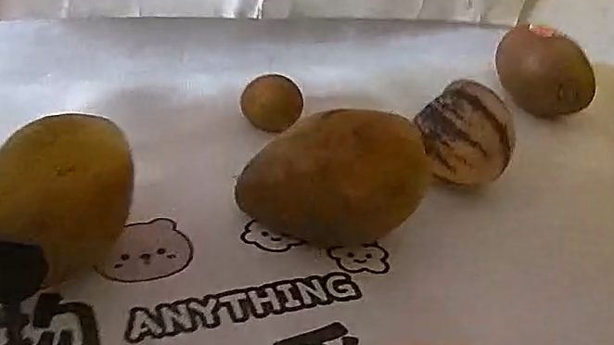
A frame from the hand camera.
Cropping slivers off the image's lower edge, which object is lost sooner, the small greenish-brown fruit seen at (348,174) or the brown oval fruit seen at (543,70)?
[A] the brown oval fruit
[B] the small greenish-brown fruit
B
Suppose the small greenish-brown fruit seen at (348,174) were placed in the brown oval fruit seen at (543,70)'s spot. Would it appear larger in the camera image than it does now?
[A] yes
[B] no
B
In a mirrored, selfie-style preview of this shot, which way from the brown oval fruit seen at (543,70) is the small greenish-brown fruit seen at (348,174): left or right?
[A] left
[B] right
B
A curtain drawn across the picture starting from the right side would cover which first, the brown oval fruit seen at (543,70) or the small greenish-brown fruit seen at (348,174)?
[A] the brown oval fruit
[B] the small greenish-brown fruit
A
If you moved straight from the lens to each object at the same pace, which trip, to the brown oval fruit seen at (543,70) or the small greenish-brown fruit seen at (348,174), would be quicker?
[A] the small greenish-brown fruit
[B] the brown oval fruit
A
